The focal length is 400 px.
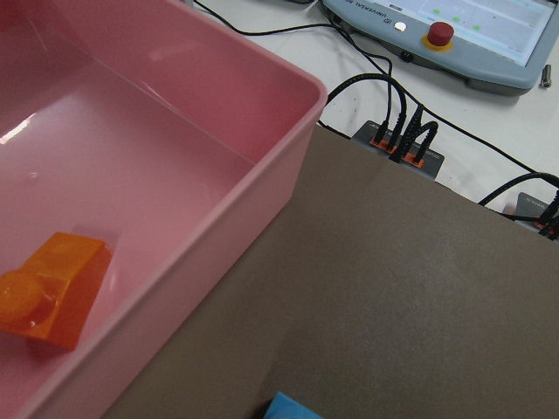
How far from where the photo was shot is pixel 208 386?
0.758 ft

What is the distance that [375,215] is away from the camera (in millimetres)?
293

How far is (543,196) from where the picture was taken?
1.433 ft

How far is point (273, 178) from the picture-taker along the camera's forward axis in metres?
0.21

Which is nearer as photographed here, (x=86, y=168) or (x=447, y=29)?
(x=86, y=168)

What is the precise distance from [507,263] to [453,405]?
0.350 feet

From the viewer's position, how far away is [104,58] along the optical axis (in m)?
0.34

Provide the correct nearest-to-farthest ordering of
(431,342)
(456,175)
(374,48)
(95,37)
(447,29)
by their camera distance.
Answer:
(431,342) → (95,37) → (456,175) → (447,29) → (374,48)

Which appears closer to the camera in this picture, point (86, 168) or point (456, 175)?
point (86, 168)

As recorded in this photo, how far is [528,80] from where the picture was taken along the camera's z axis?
0.48 metres

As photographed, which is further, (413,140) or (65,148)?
(413,140)

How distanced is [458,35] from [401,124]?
0.683 ft

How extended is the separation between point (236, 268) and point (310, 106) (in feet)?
0.38

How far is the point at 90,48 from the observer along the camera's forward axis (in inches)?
13.45

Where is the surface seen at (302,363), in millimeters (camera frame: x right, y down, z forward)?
(13, 93, 240)

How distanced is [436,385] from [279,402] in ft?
0.34

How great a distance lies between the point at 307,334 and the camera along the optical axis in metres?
0.25

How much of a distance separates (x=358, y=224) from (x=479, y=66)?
32.3 centimetres

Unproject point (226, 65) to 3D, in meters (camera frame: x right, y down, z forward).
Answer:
(-0.033, -0.087, 0.246)

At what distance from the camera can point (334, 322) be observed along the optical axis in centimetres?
25.3

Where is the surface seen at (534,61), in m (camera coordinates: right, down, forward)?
(0.312, -0.180, 0.493)

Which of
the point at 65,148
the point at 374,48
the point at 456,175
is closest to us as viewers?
the point at 65,148

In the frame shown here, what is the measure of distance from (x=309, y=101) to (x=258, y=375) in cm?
15.9
